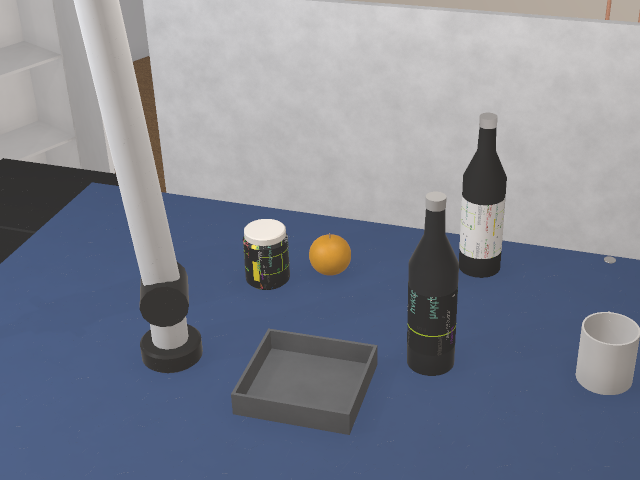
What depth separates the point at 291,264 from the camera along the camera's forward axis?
1871 mm

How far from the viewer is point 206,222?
2016 millimetres

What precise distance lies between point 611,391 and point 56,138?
2276 millimetres

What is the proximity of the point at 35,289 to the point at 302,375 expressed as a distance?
560 millimetres

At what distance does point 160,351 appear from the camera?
1595 mm

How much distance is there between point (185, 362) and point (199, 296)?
0.213 m

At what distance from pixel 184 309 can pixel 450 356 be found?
0.422 m

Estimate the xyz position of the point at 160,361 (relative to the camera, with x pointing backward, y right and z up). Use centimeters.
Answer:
(-158.7, -25.3, -19.3)

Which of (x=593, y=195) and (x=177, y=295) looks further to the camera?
(x=593, y=195)

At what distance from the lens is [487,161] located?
5.616 feet

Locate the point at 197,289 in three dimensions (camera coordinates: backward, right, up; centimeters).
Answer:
(-180.8, -22.1, -8.9)

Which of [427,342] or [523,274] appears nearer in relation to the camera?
[427,342]

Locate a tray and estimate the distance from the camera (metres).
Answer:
[306,381], 1.570 metres

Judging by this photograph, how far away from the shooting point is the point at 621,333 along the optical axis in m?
1.554

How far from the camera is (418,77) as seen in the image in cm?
218.0

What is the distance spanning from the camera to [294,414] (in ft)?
4.845

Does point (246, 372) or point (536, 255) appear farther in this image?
point (536, 255)

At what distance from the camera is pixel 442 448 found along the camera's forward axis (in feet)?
4.712

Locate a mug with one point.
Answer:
[606,359]
